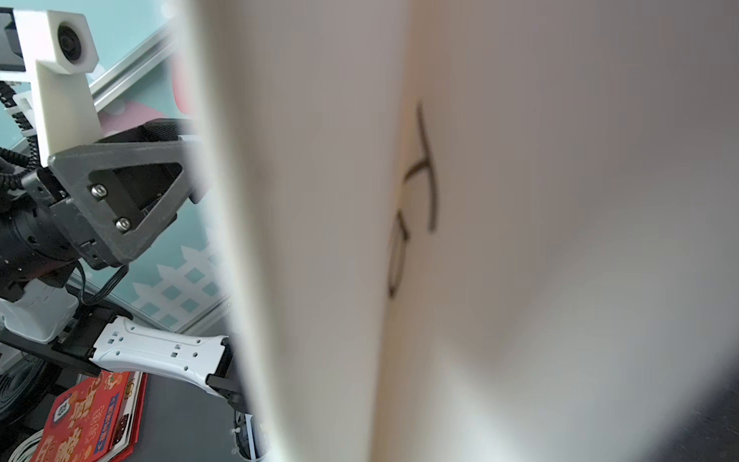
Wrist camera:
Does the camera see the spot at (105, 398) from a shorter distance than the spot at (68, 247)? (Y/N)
N.
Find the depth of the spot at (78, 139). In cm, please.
20.2 centimeters, roughly.
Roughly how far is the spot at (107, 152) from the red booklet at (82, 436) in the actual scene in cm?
Close to 72.3 centimeters.
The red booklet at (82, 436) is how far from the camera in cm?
60.2 centimeters or so.
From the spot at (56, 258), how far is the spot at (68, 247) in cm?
About 1.6 centimeters.
